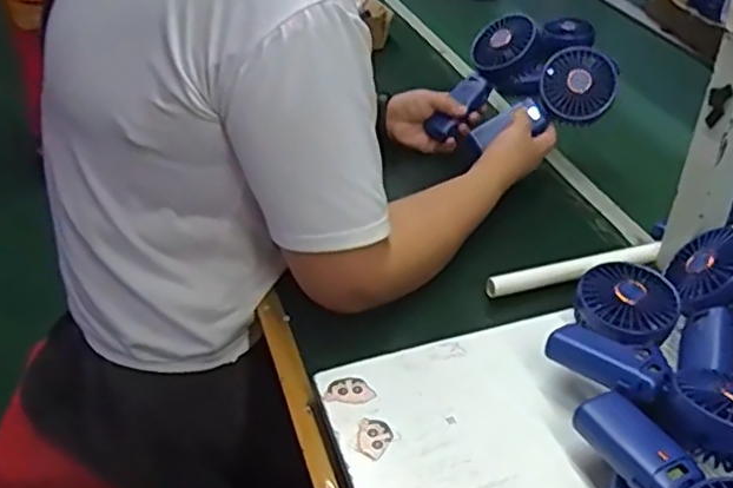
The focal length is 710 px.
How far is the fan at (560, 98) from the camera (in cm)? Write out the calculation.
Edges: (480, 153), (594, 48)
True size ≈ 17.9 cm
Size in pixels = √((594 − 480)² + (153 − 48)²) = 155 px
Depth = focal length × true size ÷ size in pixels = 710 × 17.9 ÷ 155 = 82.0 cm
